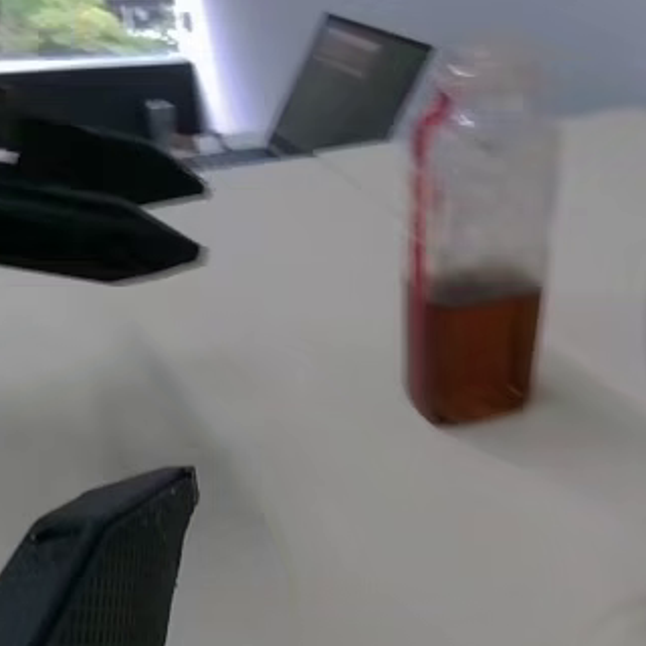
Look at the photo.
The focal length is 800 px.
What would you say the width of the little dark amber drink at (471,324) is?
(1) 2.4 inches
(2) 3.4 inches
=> (1) 2.4 inches
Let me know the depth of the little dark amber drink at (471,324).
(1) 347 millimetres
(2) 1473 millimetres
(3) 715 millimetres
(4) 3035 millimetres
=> (1) 347 millimetres
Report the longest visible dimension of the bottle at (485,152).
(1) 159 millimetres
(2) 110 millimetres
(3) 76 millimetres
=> (1) 159 millimetres
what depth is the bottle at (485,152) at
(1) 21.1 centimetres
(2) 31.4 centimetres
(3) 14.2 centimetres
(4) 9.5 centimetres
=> (2) 31.4 centimetres
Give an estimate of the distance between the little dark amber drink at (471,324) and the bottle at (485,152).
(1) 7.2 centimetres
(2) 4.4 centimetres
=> (1) 7.2 centimetres
